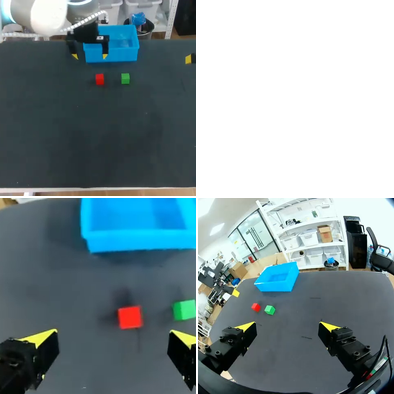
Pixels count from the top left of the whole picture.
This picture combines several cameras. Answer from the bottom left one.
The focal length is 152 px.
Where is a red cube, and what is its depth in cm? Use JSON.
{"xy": [130, 315], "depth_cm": 21.9}
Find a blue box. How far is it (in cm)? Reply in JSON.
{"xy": [145, 219], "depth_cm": 29.8}
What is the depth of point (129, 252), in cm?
27.7
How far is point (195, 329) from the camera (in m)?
0.243
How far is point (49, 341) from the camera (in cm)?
8.8
